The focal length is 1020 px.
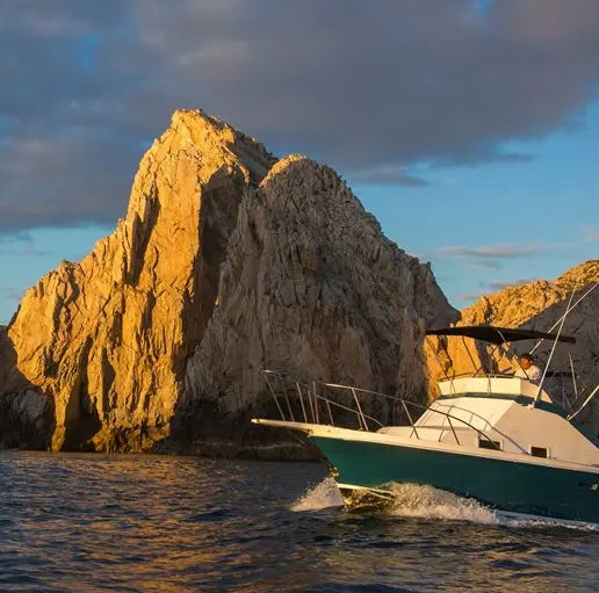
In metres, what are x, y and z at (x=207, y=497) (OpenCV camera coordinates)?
(-3.16, 6.89, 34.85)

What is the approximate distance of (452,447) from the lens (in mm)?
23898

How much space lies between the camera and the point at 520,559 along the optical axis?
61.3 ft

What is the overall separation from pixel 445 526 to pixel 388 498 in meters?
2.03

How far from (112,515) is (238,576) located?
1190 cm

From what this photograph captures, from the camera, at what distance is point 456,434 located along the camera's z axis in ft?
82.4

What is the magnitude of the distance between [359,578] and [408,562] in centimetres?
222

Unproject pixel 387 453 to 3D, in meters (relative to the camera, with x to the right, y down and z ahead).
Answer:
(2.10, 3.77, 24.35)

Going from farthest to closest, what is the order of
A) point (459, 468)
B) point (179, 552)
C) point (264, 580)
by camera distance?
1. point (459, 468)
2. point (179, 552)
3. point (264, 580)

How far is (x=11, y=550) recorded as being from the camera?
62.9 ft

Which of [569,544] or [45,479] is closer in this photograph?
[569,544]

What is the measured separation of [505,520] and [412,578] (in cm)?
893

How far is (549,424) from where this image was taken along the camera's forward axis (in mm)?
25178

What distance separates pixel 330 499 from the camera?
1226 inches

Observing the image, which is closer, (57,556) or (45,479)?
(57,556)

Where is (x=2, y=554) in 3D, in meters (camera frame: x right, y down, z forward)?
(-5.41, 4.71, 18.63)

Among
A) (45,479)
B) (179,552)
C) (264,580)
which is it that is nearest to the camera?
(264,580)

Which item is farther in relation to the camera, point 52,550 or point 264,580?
point 52,550

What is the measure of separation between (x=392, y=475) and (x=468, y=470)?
5.97ft

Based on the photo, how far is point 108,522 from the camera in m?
25.3

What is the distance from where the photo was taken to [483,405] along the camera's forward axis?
25.7m

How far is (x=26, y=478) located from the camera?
149ft

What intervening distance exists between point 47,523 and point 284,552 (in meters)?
8.02
